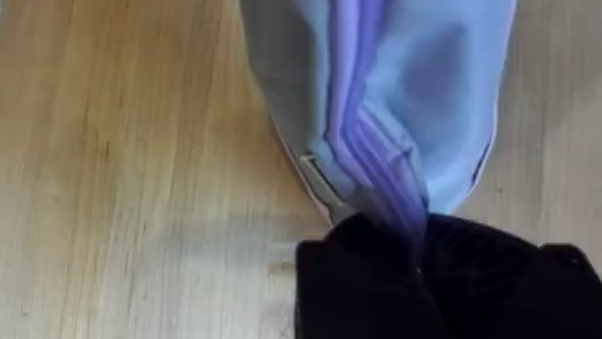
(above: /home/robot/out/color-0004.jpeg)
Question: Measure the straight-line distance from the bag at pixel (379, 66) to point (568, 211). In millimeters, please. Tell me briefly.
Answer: Best guess: 169 millimetres.

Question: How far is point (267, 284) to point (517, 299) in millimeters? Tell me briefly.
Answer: Roughly 165 millimetres in a straight line.

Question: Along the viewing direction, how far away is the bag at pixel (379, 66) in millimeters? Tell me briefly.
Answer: It's 150 millimetres away.

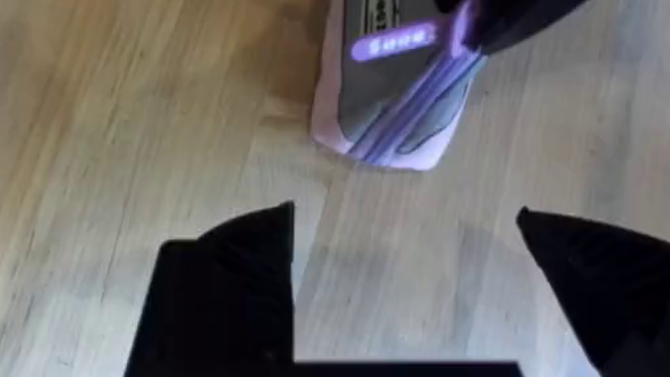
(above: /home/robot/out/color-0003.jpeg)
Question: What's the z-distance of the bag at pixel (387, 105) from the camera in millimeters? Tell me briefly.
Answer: Roughly 207 millimetres.

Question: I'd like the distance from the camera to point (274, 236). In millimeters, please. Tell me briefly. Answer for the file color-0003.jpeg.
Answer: Somewhere near 147 millimetres.

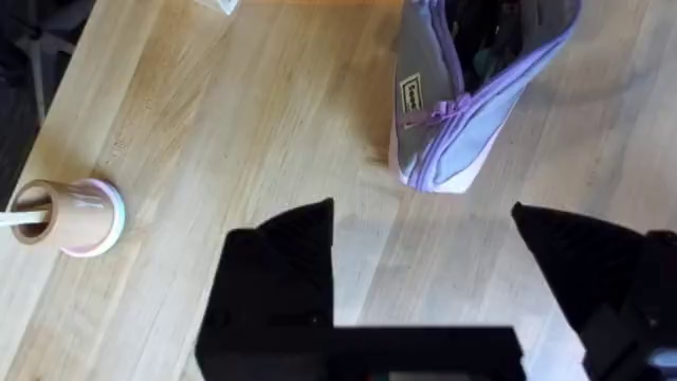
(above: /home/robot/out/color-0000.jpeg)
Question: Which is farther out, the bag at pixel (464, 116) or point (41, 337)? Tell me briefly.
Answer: That's point (41, 337).

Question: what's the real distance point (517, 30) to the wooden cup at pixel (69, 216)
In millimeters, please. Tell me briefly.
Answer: Looks like 418 millimetres.

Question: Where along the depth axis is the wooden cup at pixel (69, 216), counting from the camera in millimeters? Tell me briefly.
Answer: About 340 millimetres from the camera.

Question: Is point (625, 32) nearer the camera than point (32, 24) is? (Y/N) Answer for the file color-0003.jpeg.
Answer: N

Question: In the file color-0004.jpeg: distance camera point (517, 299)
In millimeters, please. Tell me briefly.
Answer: Close to 120 millimetres.

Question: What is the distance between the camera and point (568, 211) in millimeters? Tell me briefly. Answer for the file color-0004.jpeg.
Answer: Approximately 263 millimetres.

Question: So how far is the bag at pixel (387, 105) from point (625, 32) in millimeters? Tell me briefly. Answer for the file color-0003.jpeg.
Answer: ~190 millimetres

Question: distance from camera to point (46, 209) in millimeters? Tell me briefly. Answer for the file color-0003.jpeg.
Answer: I'd estimate 231 millimetres.

